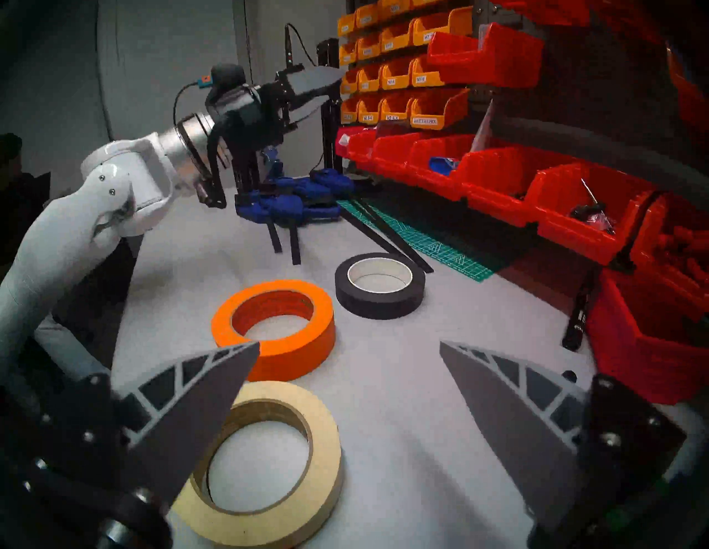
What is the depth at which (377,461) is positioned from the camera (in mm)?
177

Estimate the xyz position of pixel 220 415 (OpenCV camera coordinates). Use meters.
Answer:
(-0.042, 0.046, 0.081)

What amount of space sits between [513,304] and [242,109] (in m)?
0.405

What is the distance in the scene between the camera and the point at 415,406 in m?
0.212

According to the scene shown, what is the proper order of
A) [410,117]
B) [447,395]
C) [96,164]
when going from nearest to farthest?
1. [447,395]
2. [96,164]
3. [410,117]

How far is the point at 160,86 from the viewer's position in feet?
5.308

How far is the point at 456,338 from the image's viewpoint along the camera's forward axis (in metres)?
0.272

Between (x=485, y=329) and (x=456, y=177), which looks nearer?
(x=485, y=329)

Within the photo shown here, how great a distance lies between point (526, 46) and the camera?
0.972 feet

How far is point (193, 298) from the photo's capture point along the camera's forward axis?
1.128 feet

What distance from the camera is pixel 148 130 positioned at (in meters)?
1.727

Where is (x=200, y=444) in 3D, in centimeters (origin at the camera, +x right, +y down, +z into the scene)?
(-4.4, 5.1, 7.1)

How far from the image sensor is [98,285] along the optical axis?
5.095ft

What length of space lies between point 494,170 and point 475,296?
18.1 centimetres

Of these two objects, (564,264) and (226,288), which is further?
(564,264)

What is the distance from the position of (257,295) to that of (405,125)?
0.449 meters

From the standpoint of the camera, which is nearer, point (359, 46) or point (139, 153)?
point (139, 153)

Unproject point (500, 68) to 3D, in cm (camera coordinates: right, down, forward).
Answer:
(19.4, -26.3, 29.7)

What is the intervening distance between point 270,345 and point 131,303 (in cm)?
25.7

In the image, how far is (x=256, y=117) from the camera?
1.025 ft

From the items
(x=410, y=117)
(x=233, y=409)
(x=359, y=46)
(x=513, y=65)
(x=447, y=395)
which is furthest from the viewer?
(x=359, y=46)

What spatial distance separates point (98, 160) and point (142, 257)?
238mm

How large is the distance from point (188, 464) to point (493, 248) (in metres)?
0.473
